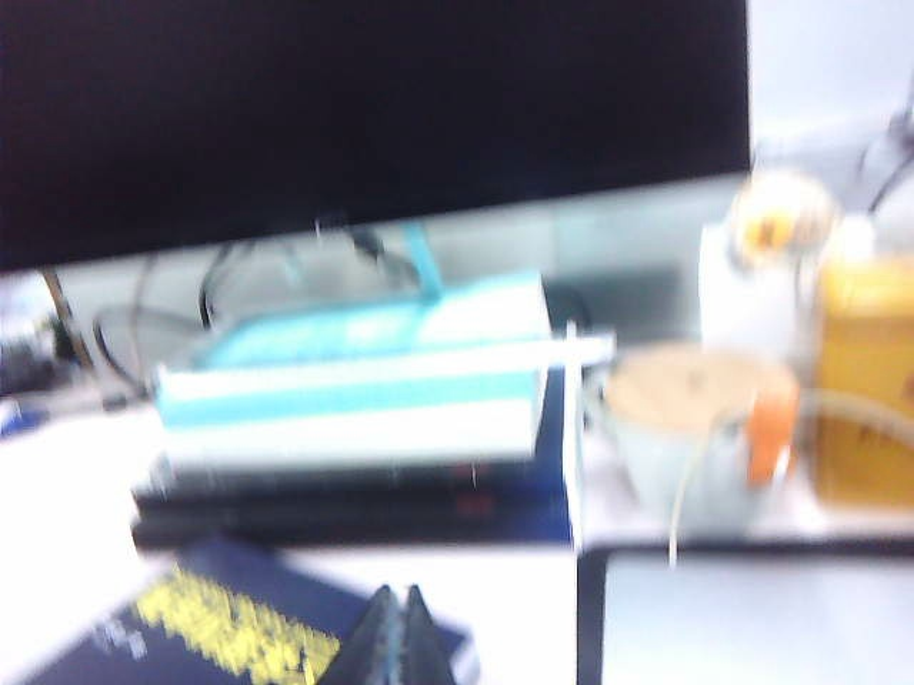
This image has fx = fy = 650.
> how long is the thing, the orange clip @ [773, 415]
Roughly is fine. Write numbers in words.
six centimetres
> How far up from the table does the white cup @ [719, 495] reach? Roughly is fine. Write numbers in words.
seven centimetres
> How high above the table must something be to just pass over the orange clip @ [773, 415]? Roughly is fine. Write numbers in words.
nine centimetres
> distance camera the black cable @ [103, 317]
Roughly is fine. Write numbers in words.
sixty-eight centimetres
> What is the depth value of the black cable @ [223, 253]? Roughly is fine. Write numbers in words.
sixty-one centimetres
